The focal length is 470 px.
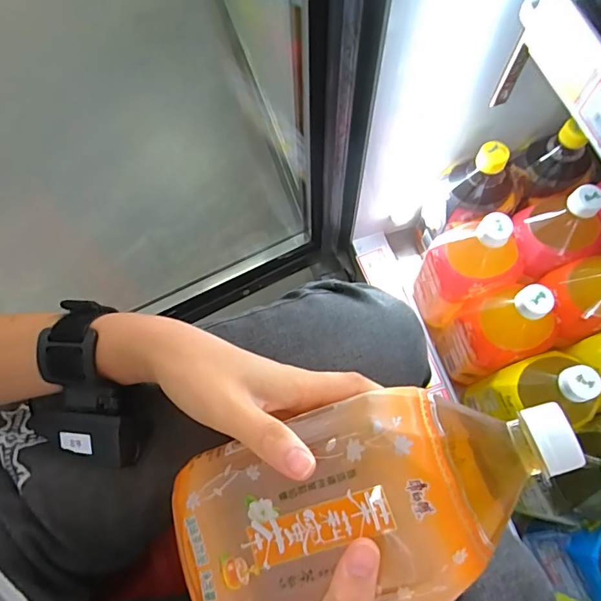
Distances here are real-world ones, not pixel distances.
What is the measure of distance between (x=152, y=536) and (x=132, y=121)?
90.9cm

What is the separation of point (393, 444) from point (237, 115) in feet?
3.019

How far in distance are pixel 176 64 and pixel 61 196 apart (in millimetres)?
385

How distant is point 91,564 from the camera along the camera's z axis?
34.7 centimetres

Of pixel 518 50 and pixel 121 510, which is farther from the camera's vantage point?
pixel 518 50

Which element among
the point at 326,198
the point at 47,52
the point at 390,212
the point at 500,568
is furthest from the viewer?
the point at 47,52

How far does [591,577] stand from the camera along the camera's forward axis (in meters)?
0.409

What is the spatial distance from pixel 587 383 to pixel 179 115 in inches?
36.85

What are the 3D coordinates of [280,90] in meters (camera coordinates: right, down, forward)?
(-0.032, -0.340, 0.757)

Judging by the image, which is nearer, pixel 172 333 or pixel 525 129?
pixel 172 333

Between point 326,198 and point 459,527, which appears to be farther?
point 326,198

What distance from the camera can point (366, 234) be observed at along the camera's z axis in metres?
0.667

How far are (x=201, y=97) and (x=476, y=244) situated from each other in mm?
765

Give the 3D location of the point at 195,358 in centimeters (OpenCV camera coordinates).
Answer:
(-5.6, 3.1, 24.9)

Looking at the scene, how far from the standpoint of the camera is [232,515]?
231 mm

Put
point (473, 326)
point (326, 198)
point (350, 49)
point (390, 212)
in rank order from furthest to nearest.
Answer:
point (390, 212) → point (326, 198) → point (473, 326) → point (350, 49)

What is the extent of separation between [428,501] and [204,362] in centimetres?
12.7

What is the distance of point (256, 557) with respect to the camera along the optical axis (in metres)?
0.223

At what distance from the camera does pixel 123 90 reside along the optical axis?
1.016 m

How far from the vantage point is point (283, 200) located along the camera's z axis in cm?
89.3

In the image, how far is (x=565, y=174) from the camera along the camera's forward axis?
1.849ft

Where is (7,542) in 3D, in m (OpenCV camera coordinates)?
(-0.191, 0.158, 0.304)

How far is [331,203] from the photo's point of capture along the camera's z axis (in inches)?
22.49
